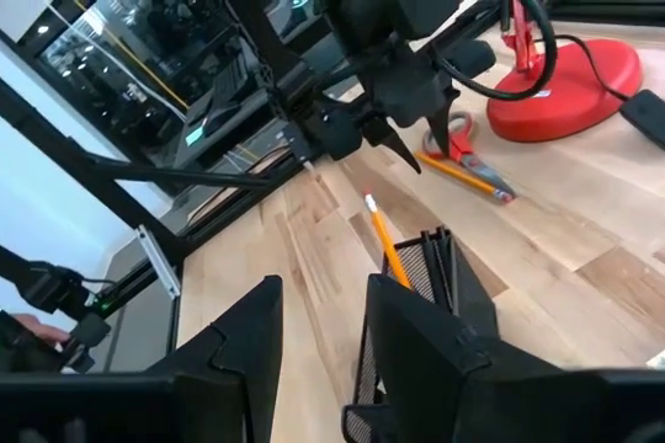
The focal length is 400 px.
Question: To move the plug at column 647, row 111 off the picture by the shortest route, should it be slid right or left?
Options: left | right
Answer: right

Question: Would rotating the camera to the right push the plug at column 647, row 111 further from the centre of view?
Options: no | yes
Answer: no

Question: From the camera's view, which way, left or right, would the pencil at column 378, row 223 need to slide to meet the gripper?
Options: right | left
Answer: left

